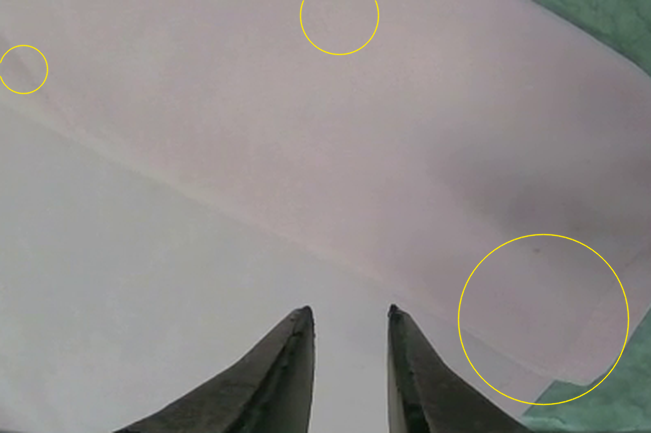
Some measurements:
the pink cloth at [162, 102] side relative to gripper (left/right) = Left
